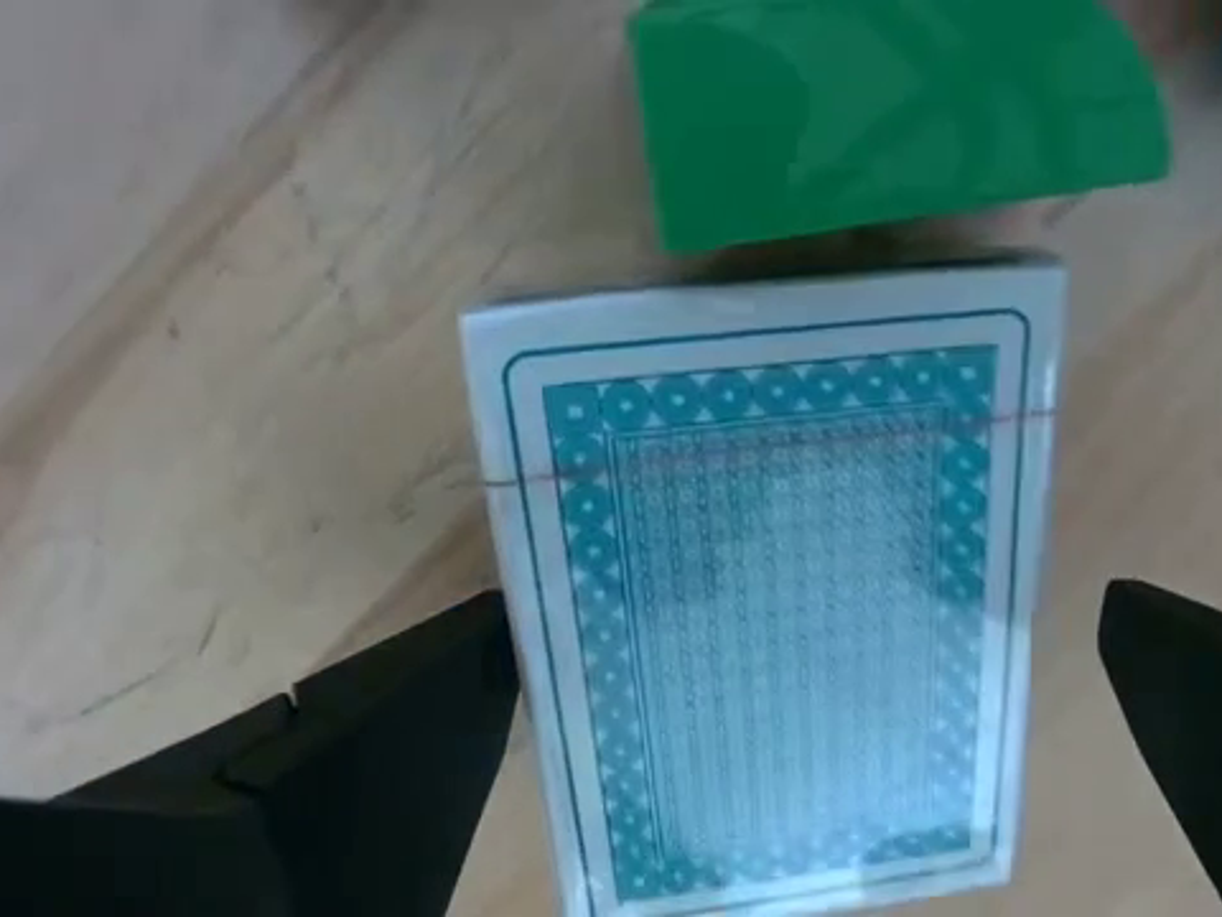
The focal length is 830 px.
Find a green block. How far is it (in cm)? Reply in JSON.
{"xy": [846, 113], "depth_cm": 7.0}
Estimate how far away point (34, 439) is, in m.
0.101
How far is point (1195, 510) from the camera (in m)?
0.126
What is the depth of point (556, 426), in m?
0.090
